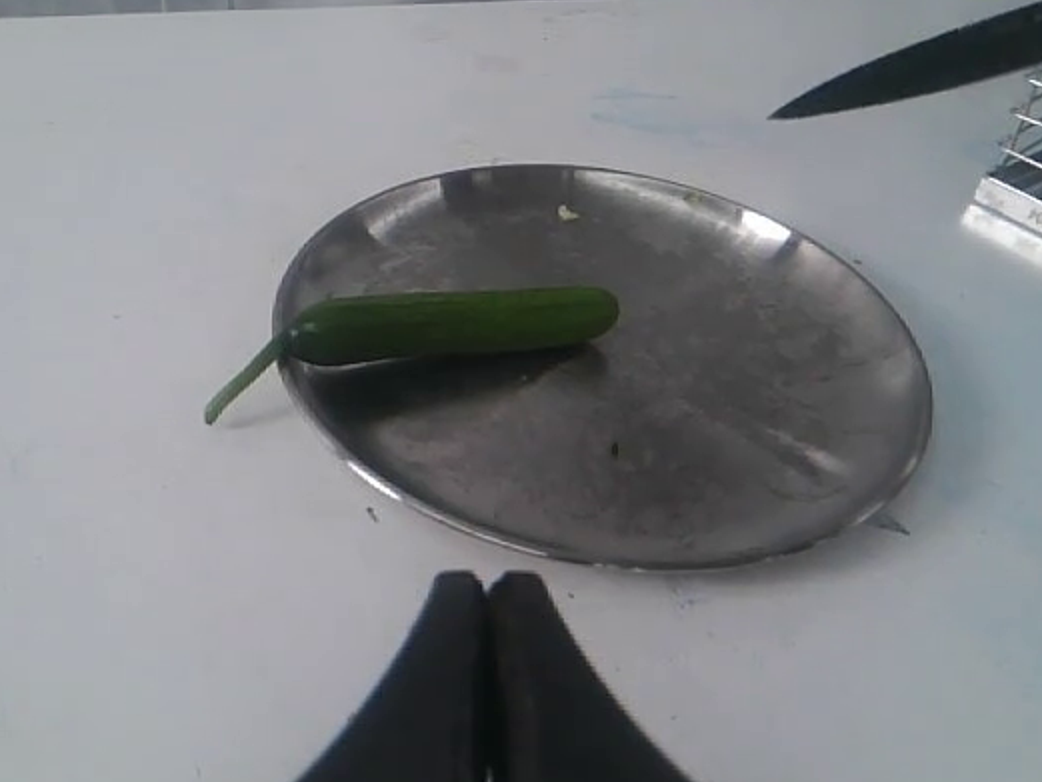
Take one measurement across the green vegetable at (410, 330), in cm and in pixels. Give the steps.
Real size ≈ 13.4 cm
Edges: (246, 366), (600, 290)
Apparent size = √((600 − 246)² + (366 − 290)²) = 362 px
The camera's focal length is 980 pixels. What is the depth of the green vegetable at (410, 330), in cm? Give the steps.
Distance from the camera = focal length × real size / apparent size = 980 × 13.4 / 362 = 36.3 cm
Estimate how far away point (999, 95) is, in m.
0.68
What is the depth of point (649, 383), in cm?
36.6
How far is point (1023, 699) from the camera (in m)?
0.27
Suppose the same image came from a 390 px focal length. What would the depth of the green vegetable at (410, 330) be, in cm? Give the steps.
Distance from the camera = focal length × real size / apparent size = 390 × 13.4 / 362 = 14.4 cm
